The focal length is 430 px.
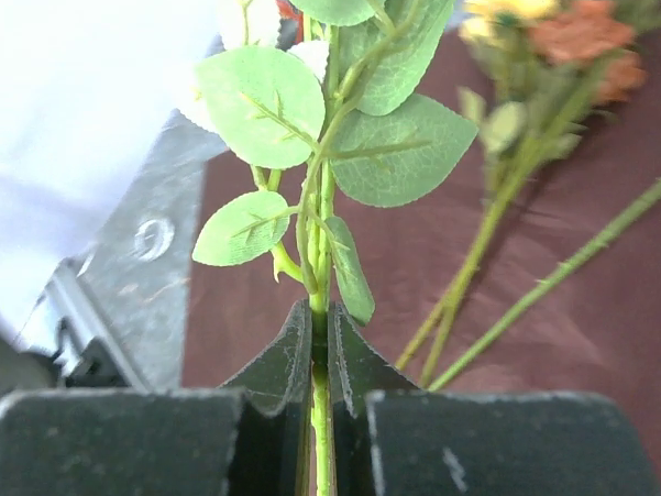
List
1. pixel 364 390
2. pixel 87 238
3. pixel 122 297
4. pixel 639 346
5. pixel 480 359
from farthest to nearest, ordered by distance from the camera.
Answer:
pixel 87 238, pixel 122 297, pixel 480 359, pixel 639 346, pixel 364 390

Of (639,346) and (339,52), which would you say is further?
(639,346)

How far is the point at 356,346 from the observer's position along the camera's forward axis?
0.333 ft

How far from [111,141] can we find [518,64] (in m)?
0.62

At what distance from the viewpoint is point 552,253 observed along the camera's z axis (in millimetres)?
309

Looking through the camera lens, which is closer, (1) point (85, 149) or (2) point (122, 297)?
(2) point (122, 297)

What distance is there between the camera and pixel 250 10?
0.12m

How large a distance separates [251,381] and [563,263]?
0.934 feet

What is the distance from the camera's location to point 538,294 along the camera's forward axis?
306 mm

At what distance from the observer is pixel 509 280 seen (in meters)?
0.32

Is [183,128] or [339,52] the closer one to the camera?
[339,52]

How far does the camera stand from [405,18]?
0.11m

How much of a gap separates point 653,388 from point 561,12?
9.69 inches

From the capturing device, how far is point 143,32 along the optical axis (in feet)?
2.17

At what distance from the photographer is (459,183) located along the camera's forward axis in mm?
366

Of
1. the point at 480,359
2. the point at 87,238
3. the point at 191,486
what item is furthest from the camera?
the point at 87,238

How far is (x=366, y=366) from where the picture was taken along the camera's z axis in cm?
8.9

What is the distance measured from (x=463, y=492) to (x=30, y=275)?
0.85 m

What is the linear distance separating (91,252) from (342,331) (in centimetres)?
69.0

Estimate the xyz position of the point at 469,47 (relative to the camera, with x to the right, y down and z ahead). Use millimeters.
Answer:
(129, -186, 400)

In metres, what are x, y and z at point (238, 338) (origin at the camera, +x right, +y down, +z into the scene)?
(-0.097, 0.095, 0.451)

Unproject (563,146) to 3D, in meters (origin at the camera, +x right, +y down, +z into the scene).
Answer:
(0.164, -0.071, 0.302)

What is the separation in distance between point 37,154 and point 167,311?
1.117 ft
